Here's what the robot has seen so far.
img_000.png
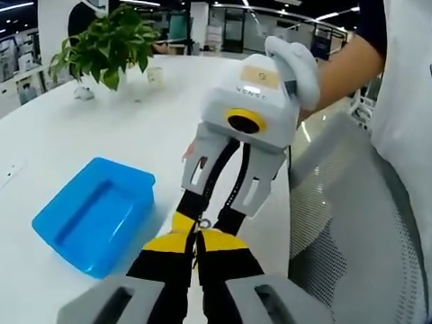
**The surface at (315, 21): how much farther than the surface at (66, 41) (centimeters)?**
375.8 centimeters

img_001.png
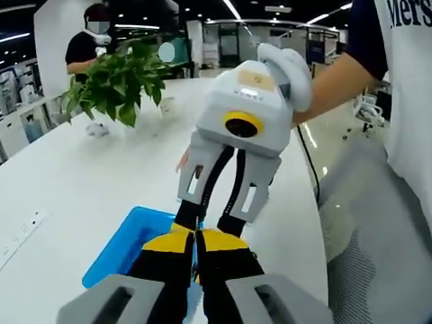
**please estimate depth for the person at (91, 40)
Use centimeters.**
99.3 centimeters

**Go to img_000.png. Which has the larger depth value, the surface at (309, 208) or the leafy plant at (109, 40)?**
The leafy plant at (109, 40)

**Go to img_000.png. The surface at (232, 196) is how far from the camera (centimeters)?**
16.4 centimeters

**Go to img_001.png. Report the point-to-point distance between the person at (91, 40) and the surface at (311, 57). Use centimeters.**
591.5 centimeters

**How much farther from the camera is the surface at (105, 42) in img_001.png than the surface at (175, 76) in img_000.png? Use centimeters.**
15.0 centimeters

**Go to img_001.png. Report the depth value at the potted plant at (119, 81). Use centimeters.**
45.6 centimeters

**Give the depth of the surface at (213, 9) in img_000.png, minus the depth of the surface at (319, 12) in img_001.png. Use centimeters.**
110.2 centimeters

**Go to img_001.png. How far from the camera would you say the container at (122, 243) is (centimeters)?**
25.8 centimeters

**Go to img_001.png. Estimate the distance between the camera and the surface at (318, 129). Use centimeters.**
253.0 centimeters

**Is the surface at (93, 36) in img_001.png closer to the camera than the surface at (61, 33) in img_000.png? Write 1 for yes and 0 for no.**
1

